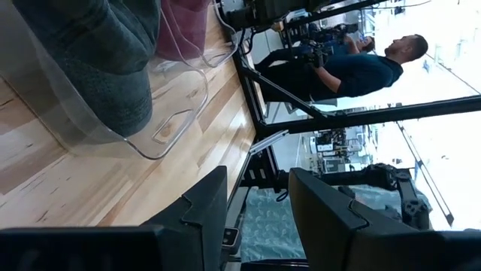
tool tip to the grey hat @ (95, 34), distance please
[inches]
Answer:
Around 7.2 inches.
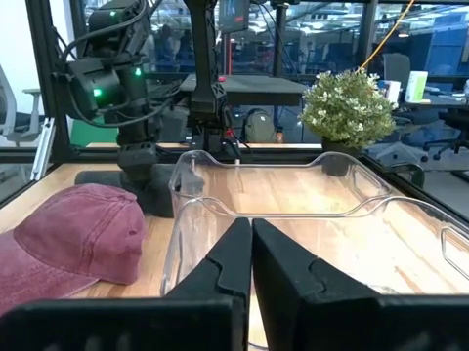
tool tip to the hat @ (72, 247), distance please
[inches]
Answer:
Around 12.3 inches.
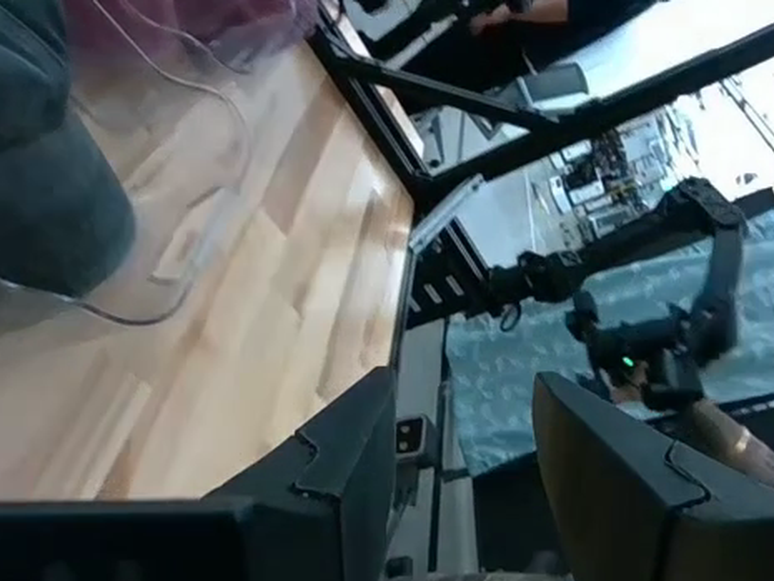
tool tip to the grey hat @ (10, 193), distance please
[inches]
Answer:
Around 9.4 inches.
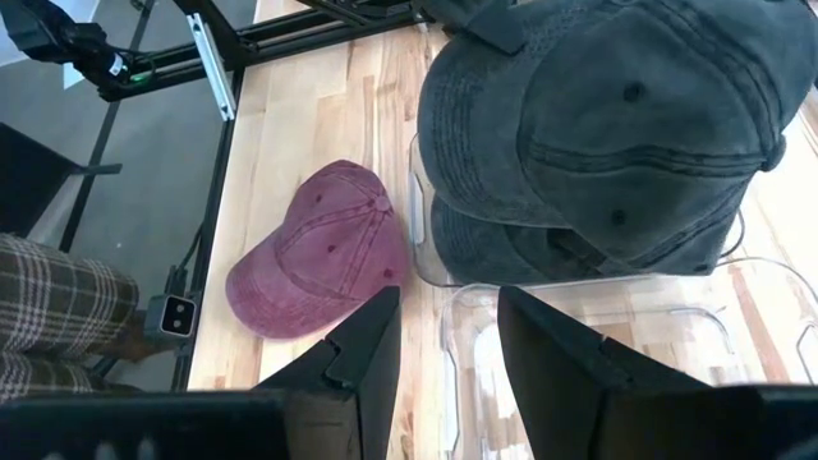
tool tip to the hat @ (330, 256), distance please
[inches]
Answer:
Around 12.7 inches.
